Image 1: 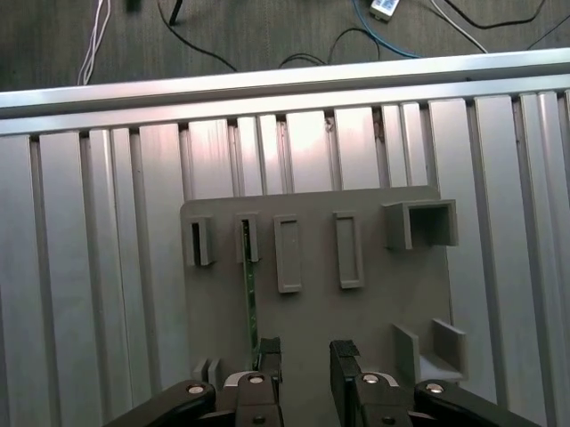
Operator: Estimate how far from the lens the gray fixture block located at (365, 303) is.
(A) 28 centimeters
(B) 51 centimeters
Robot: A
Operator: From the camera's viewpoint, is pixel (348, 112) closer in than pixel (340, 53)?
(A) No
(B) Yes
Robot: B
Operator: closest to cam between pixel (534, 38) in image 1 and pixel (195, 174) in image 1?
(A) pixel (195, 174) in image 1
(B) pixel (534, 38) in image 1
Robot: A
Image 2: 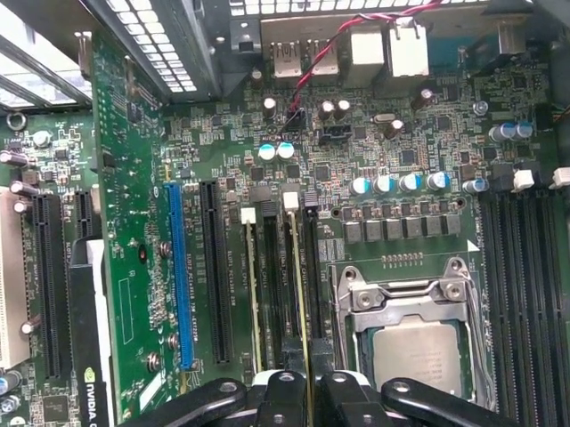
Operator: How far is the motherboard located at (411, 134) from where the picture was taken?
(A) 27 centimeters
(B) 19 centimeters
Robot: B
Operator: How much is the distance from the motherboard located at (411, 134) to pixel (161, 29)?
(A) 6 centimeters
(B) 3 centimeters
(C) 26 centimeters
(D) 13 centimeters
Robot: D
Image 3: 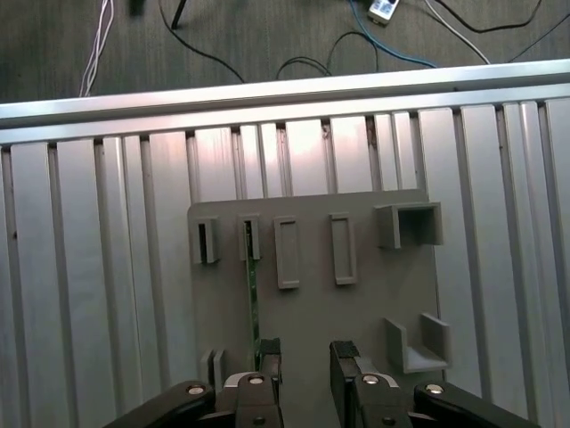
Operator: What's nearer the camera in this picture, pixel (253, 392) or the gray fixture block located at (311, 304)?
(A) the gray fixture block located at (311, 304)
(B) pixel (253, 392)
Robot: B
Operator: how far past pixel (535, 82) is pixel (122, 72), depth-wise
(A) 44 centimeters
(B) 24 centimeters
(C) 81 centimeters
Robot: C
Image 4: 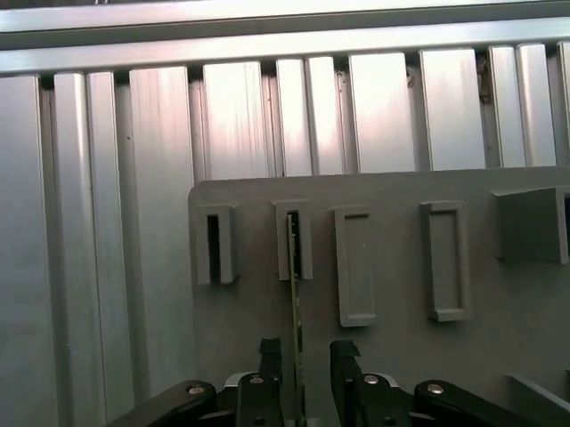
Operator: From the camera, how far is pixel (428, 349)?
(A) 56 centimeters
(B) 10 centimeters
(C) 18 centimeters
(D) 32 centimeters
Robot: C
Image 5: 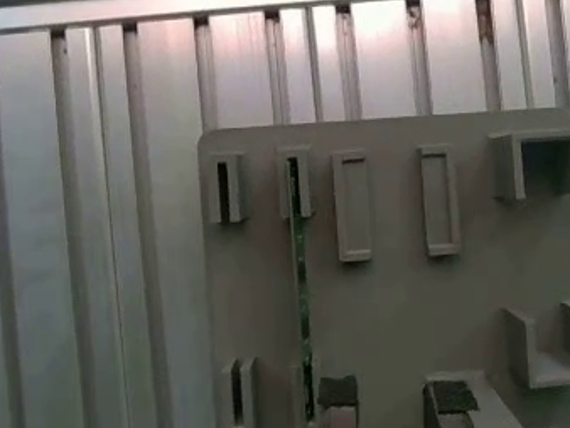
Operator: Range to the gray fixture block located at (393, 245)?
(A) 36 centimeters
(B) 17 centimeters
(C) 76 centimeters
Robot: A
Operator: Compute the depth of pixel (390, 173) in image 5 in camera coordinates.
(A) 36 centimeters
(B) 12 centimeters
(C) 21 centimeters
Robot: A
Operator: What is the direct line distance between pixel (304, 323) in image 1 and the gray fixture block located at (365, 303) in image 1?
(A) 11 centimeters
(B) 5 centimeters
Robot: B
